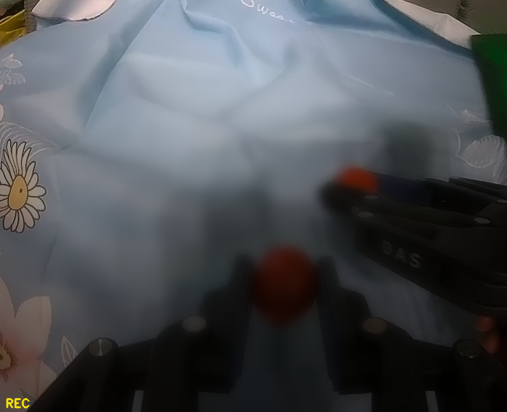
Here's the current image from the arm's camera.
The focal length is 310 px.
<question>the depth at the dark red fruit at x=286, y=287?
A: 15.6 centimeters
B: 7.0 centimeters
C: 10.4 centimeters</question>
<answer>C</answer>
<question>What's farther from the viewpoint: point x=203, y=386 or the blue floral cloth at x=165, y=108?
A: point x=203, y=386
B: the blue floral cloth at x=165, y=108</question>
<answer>B</answer>
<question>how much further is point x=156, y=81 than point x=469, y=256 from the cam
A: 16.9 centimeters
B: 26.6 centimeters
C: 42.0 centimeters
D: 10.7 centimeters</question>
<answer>A</answer>
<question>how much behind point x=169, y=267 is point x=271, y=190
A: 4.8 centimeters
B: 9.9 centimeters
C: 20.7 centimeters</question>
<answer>A</answer>
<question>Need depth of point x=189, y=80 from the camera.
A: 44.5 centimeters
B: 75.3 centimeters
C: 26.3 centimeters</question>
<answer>C</answer>
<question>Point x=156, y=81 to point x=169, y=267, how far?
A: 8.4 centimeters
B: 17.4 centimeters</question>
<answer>B</answer>
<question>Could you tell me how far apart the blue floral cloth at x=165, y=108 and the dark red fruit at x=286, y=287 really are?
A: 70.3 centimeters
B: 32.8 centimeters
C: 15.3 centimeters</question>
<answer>C</answer>
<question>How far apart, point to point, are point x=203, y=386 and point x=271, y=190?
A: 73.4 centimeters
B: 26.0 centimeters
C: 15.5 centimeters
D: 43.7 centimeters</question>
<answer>C</answer>
